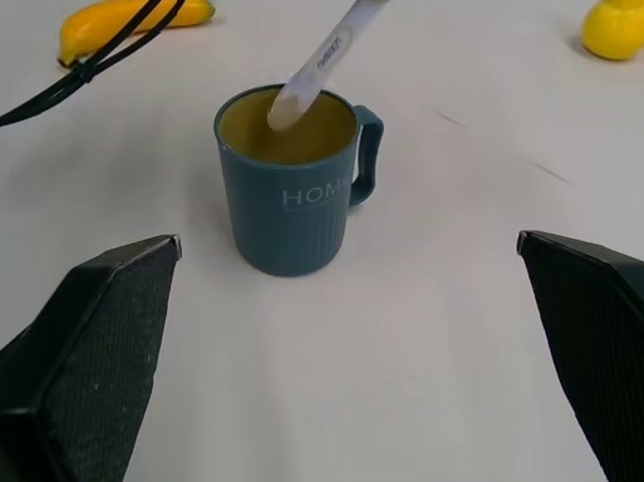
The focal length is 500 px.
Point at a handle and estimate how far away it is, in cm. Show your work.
Position in the image: (372, 126)
Edges: (366, 199), (368, 110)
Size in the image = sqrt((368 - 366)^2 + (199 - 110)^2) = 89 px
Actual size: about 5.8 cm
Distance from the camera = focal length * actual size / size in the image = 500 * 5.8 / 89 = 32.6 cm
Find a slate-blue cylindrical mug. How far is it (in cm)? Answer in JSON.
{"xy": [291, 191], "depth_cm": 25.1}
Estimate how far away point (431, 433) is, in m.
0.245
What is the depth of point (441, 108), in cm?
45.4
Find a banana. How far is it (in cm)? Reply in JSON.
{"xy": [93, 25], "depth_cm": 45.1}
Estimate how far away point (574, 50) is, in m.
0.538
